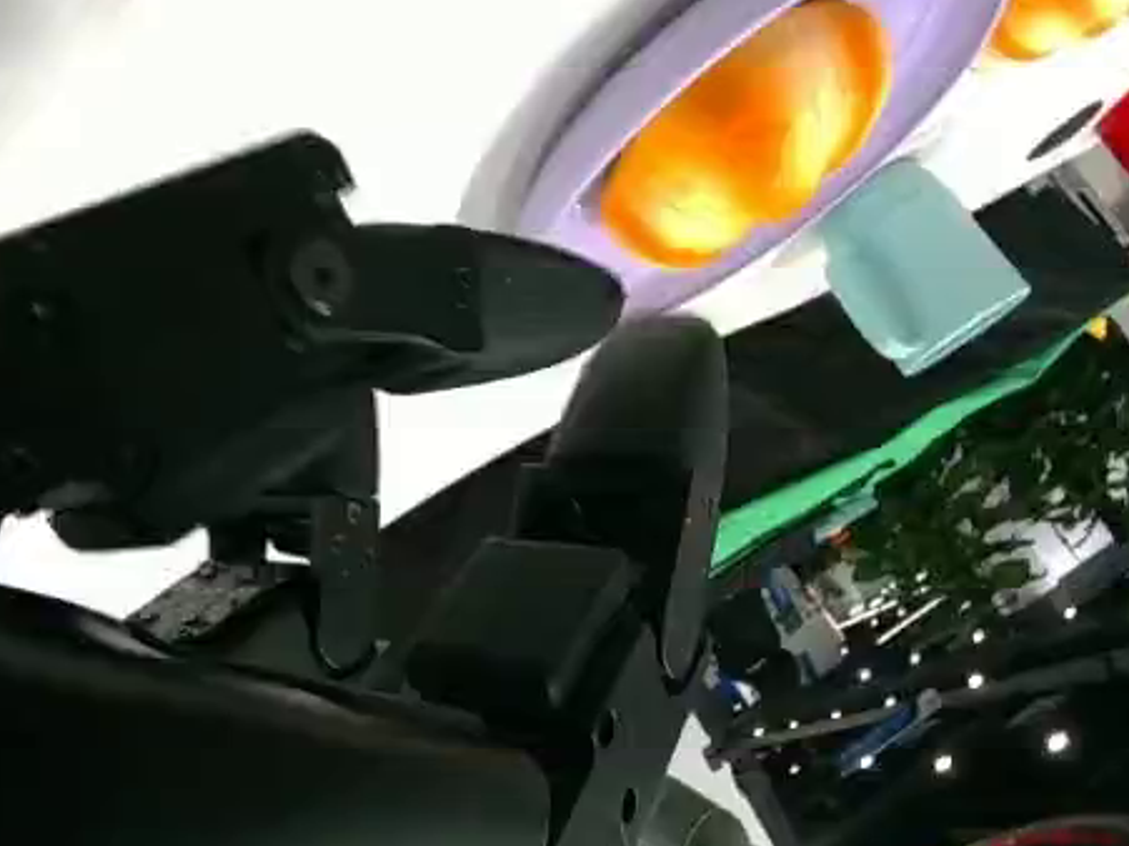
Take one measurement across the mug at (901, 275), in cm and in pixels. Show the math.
Real span: about 8.1 cm
Edges: (850, 317), (973, 219)
Apparent span = sqrt((973 - 850)^2 + (317 - 219)^2) = 157 px
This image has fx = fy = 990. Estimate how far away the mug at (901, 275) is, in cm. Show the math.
Depth = focal length * real span / apparent span = 990 * 8.1 / 157 = 51.1 cm
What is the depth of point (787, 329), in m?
1.04
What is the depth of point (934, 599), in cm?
472.0
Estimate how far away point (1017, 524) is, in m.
4.50
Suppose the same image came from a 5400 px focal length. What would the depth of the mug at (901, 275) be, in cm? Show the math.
Depth = focal length * real span / apparent span = 5400 * 8.1 / 157 = 278.6 cm
